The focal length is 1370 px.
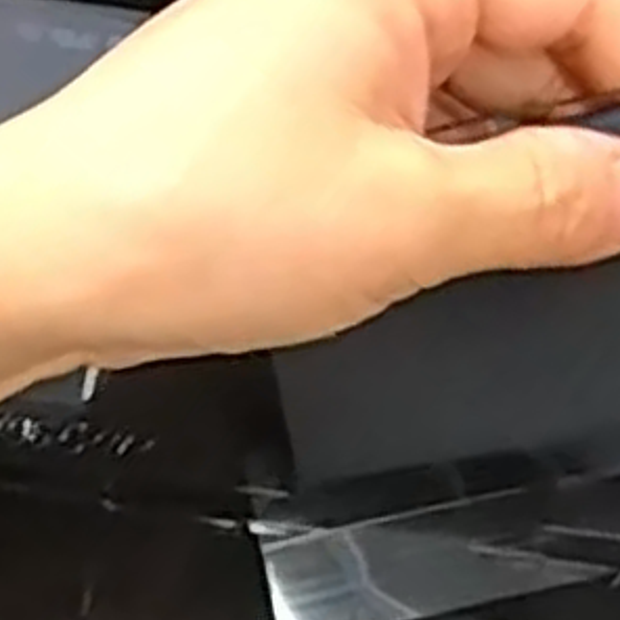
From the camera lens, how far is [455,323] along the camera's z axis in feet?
0.809

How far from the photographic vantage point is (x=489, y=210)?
20.8 centimetres

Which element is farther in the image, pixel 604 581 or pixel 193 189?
pixel 604 581

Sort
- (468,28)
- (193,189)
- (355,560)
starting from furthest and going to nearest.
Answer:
(355,560)
(468,28)
(193,189)

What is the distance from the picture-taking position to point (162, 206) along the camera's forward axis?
19.7 centimetres

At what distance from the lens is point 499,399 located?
0.247 m

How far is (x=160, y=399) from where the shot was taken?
0.278 m

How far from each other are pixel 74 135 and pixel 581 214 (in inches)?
3.17

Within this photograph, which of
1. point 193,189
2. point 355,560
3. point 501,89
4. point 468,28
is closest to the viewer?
point 193,189

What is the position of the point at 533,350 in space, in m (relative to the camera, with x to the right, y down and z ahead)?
(0.039, 0.007, 0.245)

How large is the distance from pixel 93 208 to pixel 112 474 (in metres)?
0.091

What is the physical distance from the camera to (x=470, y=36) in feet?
0.726

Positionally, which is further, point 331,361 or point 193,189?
point 331,361

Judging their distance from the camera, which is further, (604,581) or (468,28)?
(604,581)

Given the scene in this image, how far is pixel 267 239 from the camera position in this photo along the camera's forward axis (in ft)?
0.650

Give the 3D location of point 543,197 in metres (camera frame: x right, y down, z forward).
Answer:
(0.036, -0.017, 0.213)

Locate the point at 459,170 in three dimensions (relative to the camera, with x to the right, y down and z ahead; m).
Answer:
(0.023, -0.021, 0.207)

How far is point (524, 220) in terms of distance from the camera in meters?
0.213

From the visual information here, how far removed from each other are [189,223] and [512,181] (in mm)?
51

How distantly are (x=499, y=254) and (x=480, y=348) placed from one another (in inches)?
1.36

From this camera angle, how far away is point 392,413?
25.2cm

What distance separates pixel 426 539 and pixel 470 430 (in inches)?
1.33
